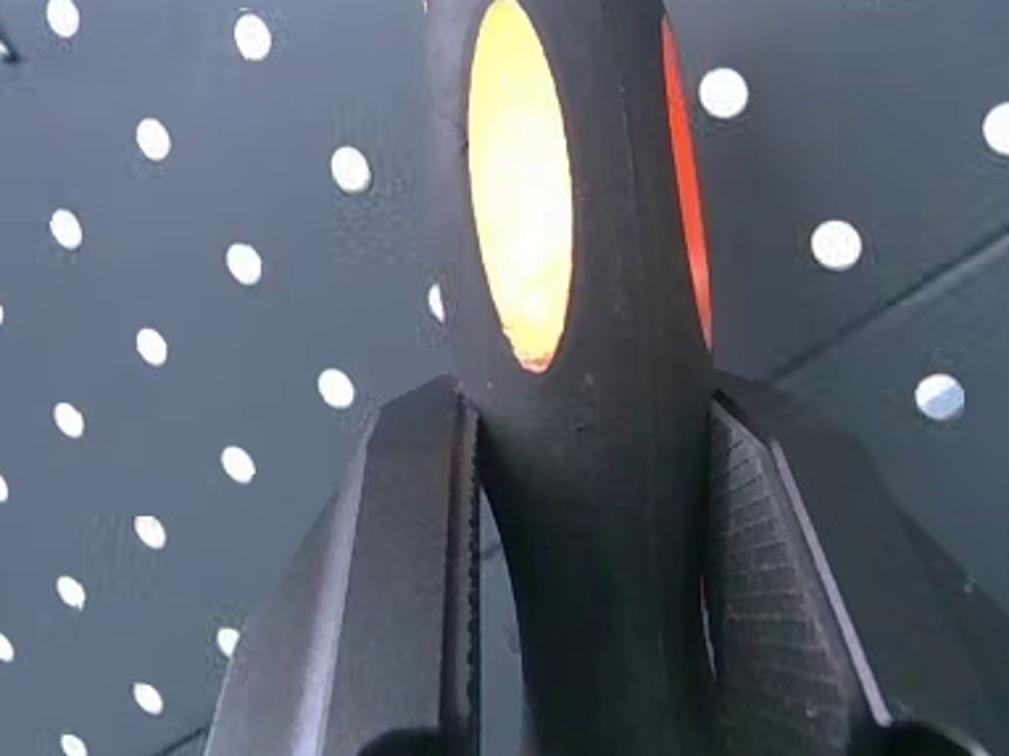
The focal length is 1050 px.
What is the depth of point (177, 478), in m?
0.175
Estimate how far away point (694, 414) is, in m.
0.085
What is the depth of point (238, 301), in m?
0.164
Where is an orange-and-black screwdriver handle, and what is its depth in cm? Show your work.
Location: (562, 148)
Endpoints: (462, 385), (707, 352)
Span in pixels = √((707 − 462)² + (385 − 352)²) = 247 px
Real span ≈ 2.1 cm
Distance from the camera = focal length × real span ÷ span in pixels = 1050 × 2.1 ÷ 247 = 8.9 cm
